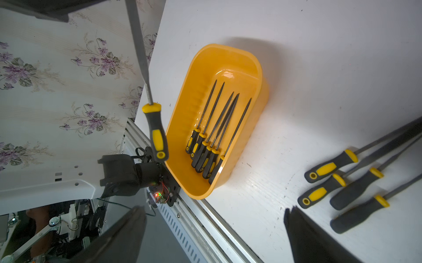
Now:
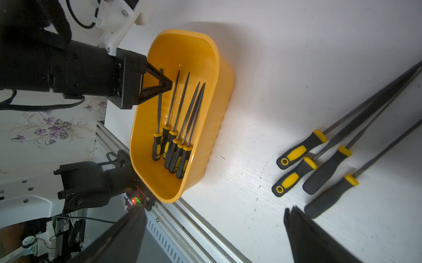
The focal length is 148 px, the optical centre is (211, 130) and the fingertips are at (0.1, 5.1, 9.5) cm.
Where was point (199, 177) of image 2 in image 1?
[224, 180]
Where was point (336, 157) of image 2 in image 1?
[367, 177]
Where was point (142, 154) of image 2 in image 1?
[173, 151]
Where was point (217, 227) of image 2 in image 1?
[238, 230]
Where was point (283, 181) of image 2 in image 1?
[310, 194]
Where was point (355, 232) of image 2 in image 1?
[382, 254]
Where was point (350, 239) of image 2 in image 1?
[377, 259]
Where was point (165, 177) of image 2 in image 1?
[193, 175]
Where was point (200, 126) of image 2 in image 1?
[230, 133]
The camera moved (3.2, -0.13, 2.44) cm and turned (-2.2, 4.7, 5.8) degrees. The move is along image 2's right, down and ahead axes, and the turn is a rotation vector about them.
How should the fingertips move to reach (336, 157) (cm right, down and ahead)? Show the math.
In image 1: (367, 177)
Lens distortion: small
With the camera's turn undone = (367, 177) rotated by (2.2, -4.7, -5.8) degrees = (345, 153)
Parallax in x = 345 − 336 = 9 px, too small to triangulate
Estimated depth ≈ 15.9 cm
Right of the camera ≈ 13.5 cm
Down from the camera ≈ 2.7 cm
Offset = (right, down, depth) − fingertips = (13.5, 2.7, 15.9) − (0.1, 5.1, 9.5) = (13.4, -2.4, 6.4) cm
Would closing now pinch that exact spot? no
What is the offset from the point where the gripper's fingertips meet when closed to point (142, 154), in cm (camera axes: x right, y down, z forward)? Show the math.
In image 1: (173, 151)
Lens distortion: small
With the camera's turn undone = (173, 151) rotated by (2.2, -4.7, -5.8) degrees = (162, 150)
Parallax in x = 162 − 142 = 20 px
Pixels from centre = 162 − 211 = -49 px
Depth = (focal length × move right − pixels from centre × move ahead) / parallax = (148 × 3.2 − (-49) × 2.44) / 20 = (473.6 − (-119.56)) / 20 = 593.16 / 20 = 29.7 cm
Right of the camera ≈ -13.8 cm
Down from the camera ≈ 4.4 cm
Offset = (right, down, depth) − fingertips = (-13.8, 4.4, 29.7) − (0.1, 5.1, 9.5) = (-13.9, -0.7, 20.2) cm
Would closing now pinch that exact spot? no
